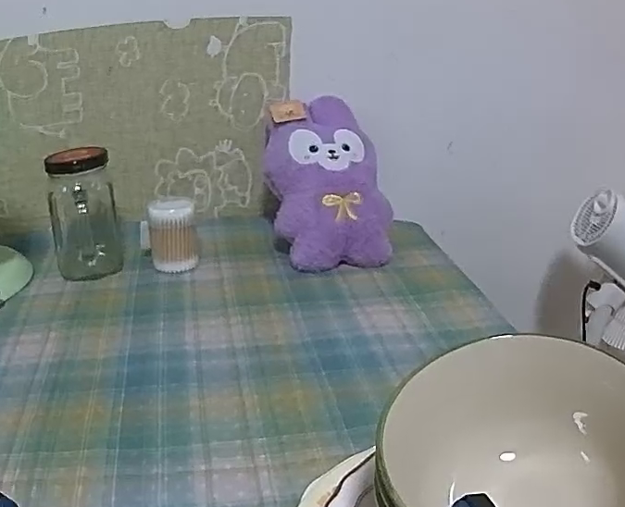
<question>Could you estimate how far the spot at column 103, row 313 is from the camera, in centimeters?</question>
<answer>Approximately 54.4 cm</answer>
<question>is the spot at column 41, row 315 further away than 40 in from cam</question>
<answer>No</answer>
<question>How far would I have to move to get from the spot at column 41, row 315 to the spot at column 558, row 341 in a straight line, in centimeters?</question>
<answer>Approximately 48.5 cm</answer>
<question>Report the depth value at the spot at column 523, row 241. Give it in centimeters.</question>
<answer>Approximately 87.5 cm</answer>
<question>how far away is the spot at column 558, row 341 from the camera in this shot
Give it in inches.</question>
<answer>Approximately 9.9 in</answer>
